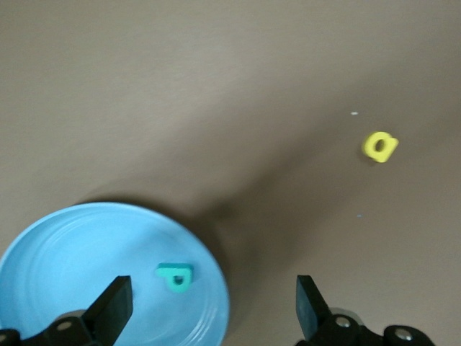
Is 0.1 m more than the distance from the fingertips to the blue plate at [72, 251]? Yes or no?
no

